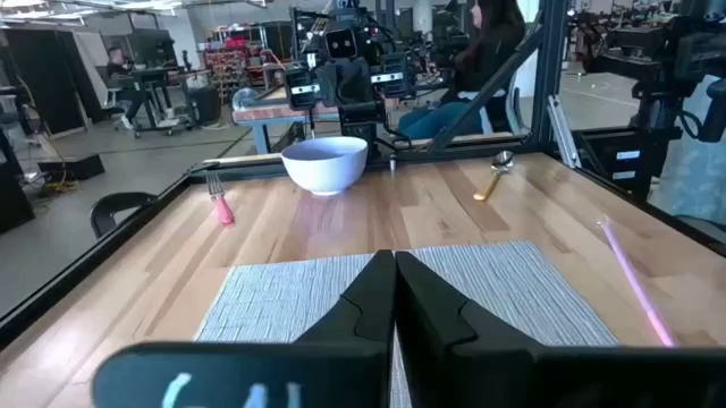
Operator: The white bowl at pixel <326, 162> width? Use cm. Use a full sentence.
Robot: The span of the white bowl at pixel <326, 162> from edge to edge is 12.5 cm.
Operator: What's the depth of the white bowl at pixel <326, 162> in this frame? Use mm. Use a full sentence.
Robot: In this image, the depth of the white bowl at pixel <326, 162> is roughly 531 mm.
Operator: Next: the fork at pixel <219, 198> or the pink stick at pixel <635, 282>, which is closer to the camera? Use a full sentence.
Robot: Of the fork at pixel <219, 198> and the pink stick at pixel <635, 282>, the one in front from the camera's view is the pink stick.
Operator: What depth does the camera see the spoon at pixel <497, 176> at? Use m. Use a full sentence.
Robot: Measured from the camera, the spoon at pixel <497, 176> is 0.572 m away.
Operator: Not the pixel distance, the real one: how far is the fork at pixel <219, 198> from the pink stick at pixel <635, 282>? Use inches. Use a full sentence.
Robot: The Euclidean distance from the fork at pixel <219, 198> to the pink stick at pixel <635, 282> measures 20.4 in.
